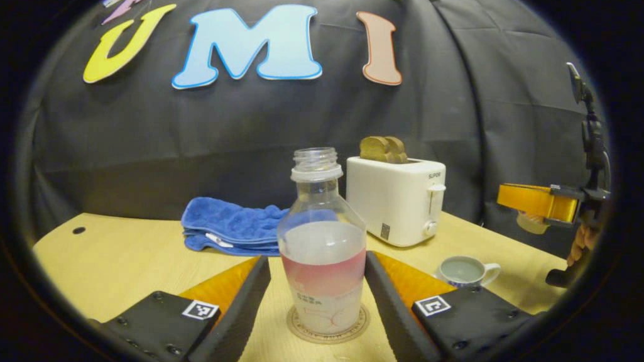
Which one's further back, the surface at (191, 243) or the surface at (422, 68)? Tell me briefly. Looks like the surface at (422, 68).
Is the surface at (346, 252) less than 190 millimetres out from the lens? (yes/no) Yes
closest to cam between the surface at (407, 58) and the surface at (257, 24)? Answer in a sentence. The closer one is the surface at (257, 24).
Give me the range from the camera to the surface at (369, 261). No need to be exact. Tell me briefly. 137 millimetres from the camera.
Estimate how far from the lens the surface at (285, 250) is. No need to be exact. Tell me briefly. Depth: 117 millimetres.
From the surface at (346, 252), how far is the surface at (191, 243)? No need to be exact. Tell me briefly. 342 millimetres or so.
